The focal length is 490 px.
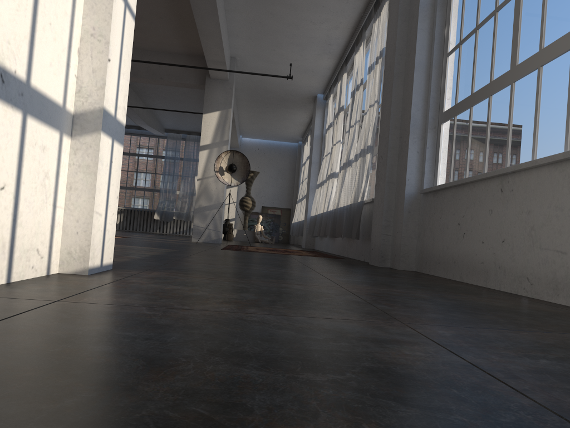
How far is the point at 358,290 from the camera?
2632 millimetres

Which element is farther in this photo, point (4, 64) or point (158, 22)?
point (158, 22)

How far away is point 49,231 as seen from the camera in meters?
2.17

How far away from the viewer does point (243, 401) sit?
75 centimetres

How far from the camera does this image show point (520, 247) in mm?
3247

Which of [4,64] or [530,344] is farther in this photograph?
[4,64]

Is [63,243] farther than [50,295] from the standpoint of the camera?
Yes

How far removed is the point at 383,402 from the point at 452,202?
386 centimetres

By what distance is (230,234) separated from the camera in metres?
15.2

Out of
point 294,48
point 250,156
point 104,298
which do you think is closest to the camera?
point 104,298

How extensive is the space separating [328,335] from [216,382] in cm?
54

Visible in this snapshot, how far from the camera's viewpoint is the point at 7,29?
5.53 ft

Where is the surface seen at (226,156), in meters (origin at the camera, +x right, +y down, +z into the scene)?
(-1.61, -1.38, 9.97)

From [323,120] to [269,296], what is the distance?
11.2m

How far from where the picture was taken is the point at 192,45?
9996 mm

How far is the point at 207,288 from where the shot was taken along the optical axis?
2158 mm

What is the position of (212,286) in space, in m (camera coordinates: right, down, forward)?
(-0.43, 0.28, 2.26)

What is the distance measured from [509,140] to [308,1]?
5.18m

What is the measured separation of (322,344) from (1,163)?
4.34ft

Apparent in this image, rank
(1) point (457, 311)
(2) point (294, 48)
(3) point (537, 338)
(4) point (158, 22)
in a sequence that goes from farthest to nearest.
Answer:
(2) point (294, 48) → (4) point (158, 22) → (1) point (457, 311) → (3) point (537, 338)

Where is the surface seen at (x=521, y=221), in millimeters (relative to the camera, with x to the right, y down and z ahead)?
(1428, -22, 3260)

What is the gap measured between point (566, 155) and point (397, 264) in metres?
2.74

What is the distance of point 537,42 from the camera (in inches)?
137
